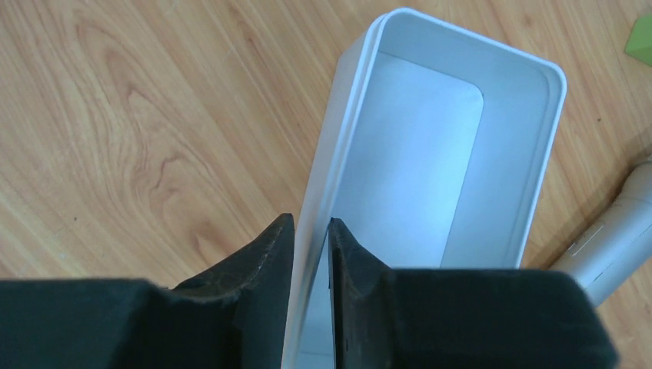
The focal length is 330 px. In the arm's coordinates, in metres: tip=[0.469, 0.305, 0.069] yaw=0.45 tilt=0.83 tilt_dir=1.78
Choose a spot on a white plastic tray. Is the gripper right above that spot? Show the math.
White plastic tray: at (447, 101)
Where the gripper would land: (309, 221)
Error right in the image ~ 0.095 m
Error up in the image ~ 0.063 m
Image right, in the arm's axes = (cos(yaw), sin(yaw)) = (cos(0.45), sin(0.45)) = (0.900, 0.435)
Image up, in the arm's axes = (-sin(yaw), cos(yaw)) = (-0.435, 0.900)
Move = error right * image right + error up * image up = 0.095 * (0.900, 0.435) + 0.063 * (-0.435, 0.900) = (0.058, 0.098) m
Target = tip + move = (0.469, 0.305) + (0.058, 0.098) = (0.527, 0.403) m
Length of the move = sqrt(0.058**2 + 0.098**2) = 0.114 m
Lined up (within 0.02 m)? 0.114 >= 0.02, so no
